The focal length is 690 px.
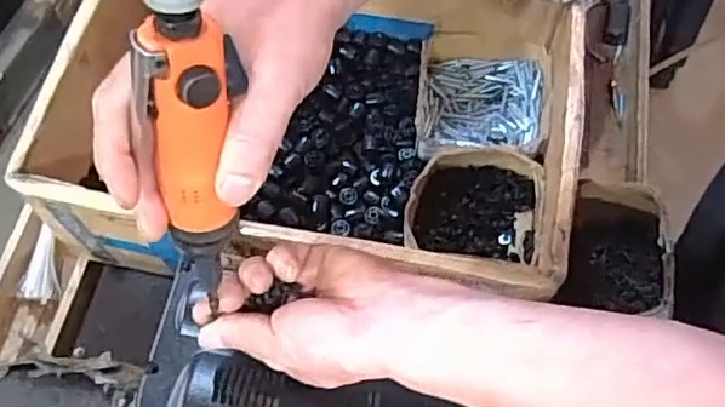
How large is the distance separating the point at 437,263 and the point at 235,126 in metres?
0.306

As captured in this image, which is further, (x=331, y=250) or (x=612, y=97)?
(x=612, y=97)

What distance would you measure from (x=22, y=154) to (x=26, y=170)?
1.6 centimetres

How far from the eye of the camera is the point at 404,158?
808 millimetres

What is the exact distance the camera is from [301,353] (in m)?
0.427

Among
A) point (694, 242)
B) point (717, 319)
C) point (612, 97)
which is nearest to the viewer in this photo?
point (717, 319)

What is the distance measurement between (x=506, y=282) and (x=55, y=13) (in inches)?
58.44

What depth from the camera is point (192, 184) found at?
0.349 m

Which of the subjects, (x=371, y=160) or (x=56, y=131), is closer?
(x=56, y=131)

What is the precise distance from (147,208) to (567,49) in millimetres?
523

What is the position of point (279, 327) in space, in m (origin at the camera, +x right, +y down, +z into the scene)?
(-0.051, 0.077, 0.430)

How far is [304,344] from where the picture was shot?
1.396 ft

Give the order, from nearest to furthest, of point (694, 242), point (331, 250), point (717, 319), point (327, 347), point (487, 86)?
point (327, 347) → point (331, 250) → point (717, 319) → point (694, 242) → point (487, 86)

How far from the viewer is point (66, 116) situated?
686mm

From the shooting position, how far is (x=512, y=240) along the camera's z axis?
0.739 m

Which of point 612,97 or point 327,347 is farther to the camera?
point 612,97

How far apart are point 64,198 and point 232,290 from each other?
26.6cm

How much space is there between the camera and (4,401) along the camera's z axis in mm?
553

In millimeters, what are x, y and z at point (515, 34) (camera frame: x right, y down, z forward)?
(179, -197, 810)

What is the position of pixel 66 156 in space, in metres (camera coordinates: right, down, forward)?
(-0.295, -0.046, 0.691)

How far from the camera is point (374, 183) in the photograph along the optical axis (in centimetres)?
80.5

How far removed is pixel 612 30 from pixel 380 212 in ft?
1.477

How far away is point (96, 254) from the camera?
0.780 metres
